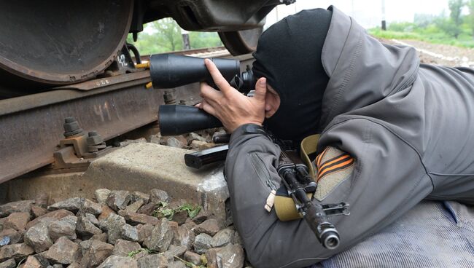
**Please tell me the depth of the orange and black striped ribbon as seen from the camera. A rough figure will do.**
1147 millimetres.

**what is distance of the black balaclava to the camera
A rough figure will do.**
1246 millimetres.

